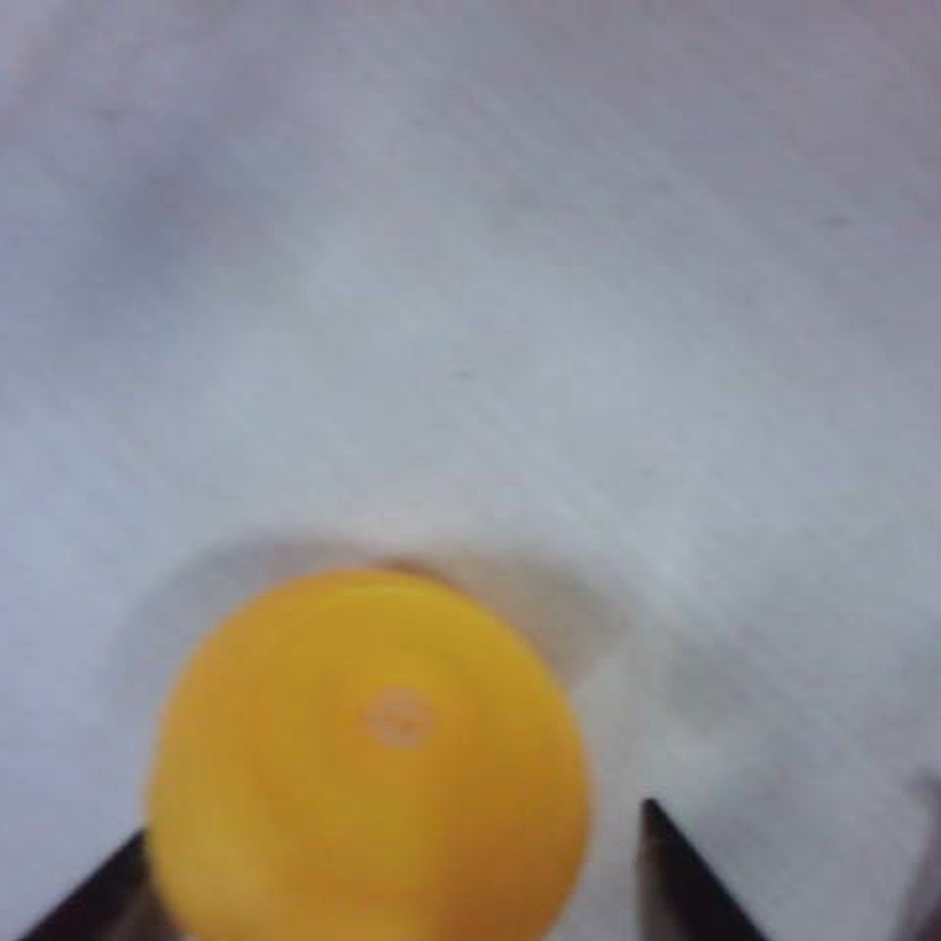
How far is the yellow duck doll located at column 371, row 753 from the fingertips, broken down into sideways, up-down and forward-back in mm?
left by 4 mm, up by 11 mm and back by 2 mm
